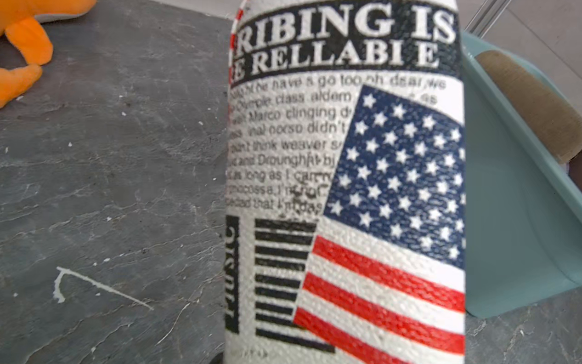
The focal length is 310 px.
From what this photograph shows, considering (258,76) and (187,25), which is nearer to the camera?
(258,76)

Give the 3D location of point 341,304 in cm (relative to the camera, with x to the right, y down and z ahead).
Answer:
(1.1, 2.4, 6.3)

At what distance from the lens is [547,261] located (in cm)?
24.7

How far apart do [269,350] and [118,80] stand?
380 millimetres

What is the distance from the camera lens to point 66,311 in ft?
0.748

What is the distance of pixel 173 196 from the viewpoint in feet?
1.008

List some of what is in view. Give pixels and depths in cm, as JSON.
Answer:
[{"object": "flag-print case", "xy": [347, 204], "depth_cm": 6.4}]

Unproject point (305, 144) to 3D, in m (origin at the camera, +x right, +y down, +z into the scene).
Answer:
(0.004, -0.008, 0.069)

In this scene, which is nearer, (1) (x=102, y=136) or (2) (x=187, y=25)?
(1) (x=102, y=136)

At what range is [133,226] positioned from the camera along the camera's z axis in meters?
0.278

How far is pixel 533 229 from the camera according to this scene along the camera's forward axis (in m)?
0.258

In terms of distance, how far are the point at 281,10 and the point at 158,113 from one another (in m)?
0.323

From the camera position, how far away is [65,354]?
0.214 metres

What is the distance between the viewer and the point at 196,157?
343 mm

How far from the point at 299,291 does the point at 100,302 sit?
226 mm

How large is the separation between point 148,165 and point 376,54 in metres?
0.295

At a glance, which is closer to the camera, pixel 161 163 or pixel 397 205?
pixel 397 205

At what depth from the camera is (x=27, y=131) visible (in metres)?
0.301
